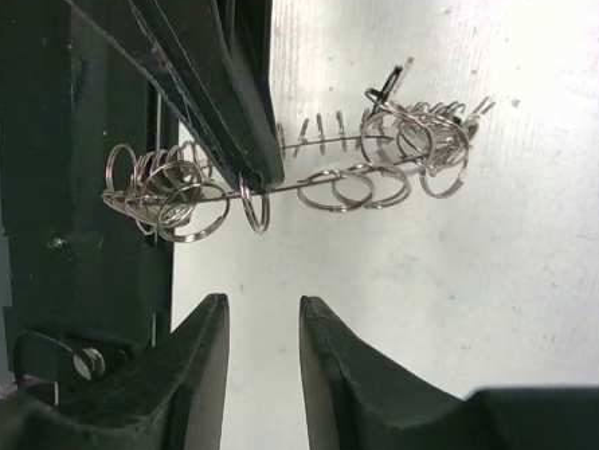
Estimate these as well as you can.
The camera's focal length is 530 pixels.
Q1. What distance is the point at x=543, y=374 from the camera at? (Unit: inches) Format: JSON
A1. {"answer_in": 14.4}

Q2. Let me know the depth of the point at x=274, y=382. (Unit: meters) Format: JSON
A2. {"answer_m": 0.411}

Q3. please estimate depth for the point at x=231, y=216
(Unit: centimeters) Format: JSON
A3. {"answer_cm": 38.8}

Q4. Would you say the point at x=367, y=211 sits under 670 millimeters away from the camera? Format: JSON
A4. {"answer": true}

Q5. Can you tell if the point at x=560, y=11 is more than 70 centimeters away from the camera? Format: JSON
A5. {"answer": false}

